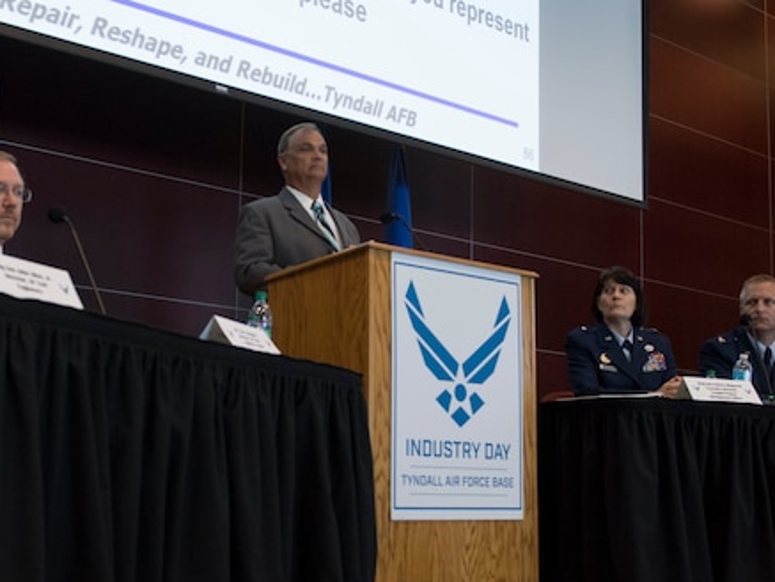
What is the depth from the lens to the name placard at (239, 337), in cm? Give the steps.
Edge pixels: (200, 334), (280, 352)
True size across the line of sight ≈ 15.1 cm
Size in pixels = √((280 − 200)² + (352 − 334)²) = 82 px
Focal length ≈ 1170 px
Depth = focal length × true size / size in pixels = 1170 × 15.1 / 82 = 215.5 cm
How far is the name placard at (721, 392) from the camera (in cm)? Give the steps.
Edge pixels: (679, 393), (761, 400)
True size across the line of sight ≈ 22.0 cm
Size in pixels = √((761 − 679)² + (400 − 393)²) = 82 px
Depth = focal length × true size / size in pixels = 1170 × 22.0 / 82 = 313.9 cm
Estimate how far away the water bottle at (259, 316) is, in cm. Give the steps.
Edge pixels: (264, 290), (264, 333)
True size across the line of sight ≈ 10.7 cm
Size in pixels = 333 − 290 = 43 px
Depth = focal length × true size / size in pixels = 1170 × 10.7 / 43 = 291.1 cm
